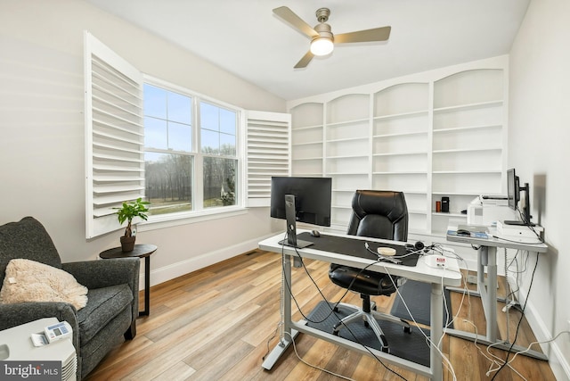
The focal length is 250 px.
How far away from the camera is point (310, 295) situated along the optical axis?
2.64 meters

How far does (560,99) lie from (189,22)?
3.11 meters

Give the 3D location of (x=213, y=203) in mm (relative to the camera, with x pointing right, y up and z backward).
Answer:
(-1076, -201, -3723)

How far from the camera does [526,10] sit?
2.29 meters

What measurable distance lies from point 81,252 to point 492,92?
5088 millimetres

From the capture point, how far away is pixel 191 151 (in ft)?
11.0

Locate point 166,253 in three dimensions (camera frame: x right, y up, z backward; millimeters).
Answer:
(-1418, -760, -2980)

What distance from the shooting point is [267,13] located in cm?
237

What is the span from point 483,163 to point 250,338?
364 centimetres

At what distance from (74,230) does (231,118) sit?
2530 millimetres

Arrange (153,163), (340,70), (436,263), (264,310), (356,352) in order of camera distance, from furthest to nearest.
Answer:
(340,70)
(153,163)
(264,310)
(356,352)
(436,263)

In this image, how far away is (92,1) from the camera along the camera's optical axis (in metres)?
2.24

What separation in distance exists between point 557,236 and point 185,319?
288 centimetres

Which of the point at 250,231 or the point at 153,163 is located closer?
the point at 153,163

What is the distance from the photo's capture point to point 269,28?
258 centimetres

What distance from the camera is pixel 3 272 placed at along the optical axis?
1429 mm

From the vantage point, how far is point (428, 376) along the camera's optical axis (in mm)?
1368

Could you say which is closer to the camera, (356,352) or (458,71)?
(356,352)

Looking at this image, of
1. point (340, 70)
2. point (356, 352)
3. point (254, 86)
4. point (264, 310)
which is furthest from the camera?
point (254, 86)

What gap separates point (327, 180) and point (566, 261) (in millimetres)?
1519

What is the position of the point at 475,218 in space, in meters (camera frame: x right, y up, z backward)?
(1.85, -0.27, -2.41)

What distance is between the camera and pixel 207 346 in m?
1.87
